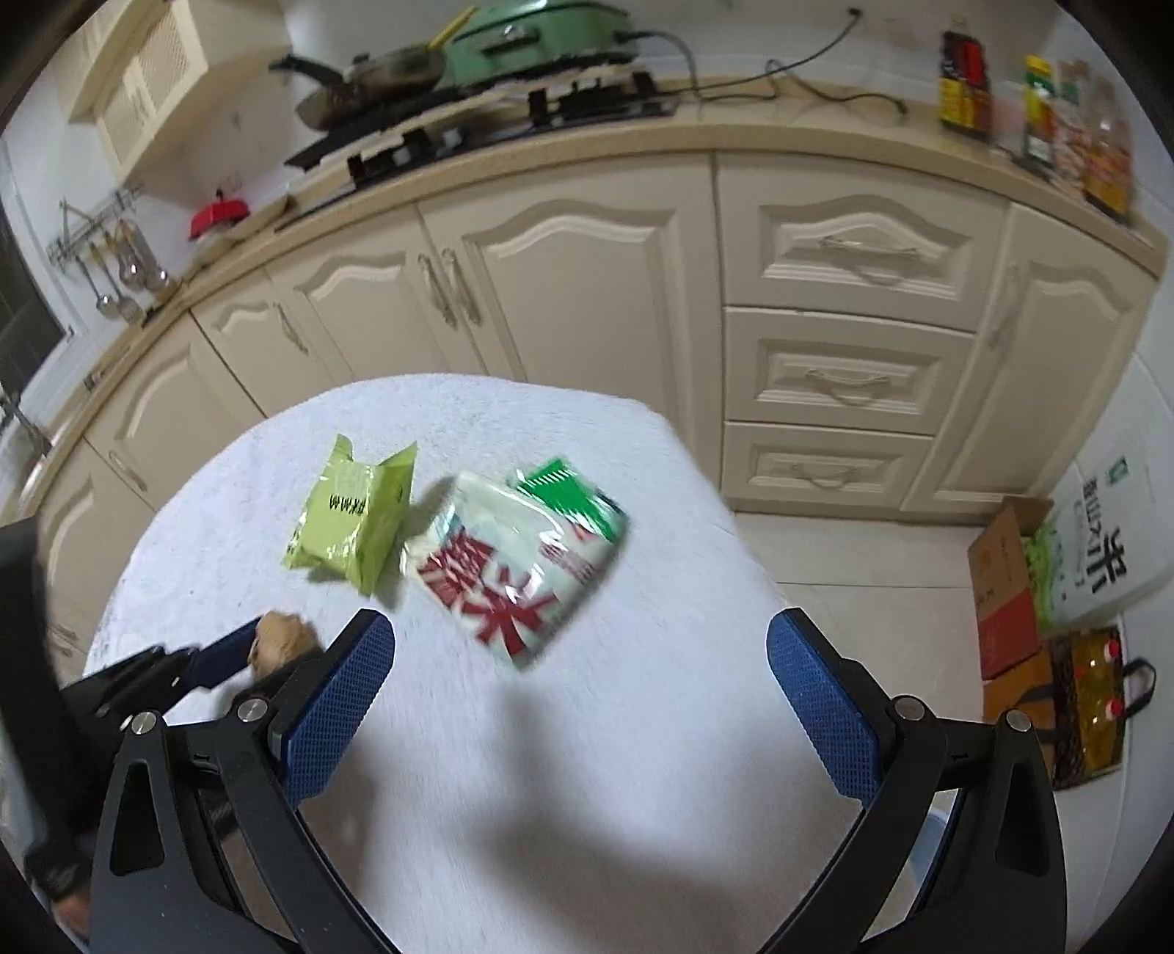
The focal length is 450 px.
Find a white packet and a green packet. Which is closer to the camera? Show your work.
White packet: at (514, 566), depth ≈ 14.5 cm
Green packet: at (353, 514), depth ≈ 16.5 cm
Compare the depths: 14.5 < 16.5
Closer to the camera: white packet
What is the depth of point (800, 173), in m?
0.348
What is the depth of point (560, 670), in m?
0.131
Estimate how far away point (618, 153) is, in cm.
38.7
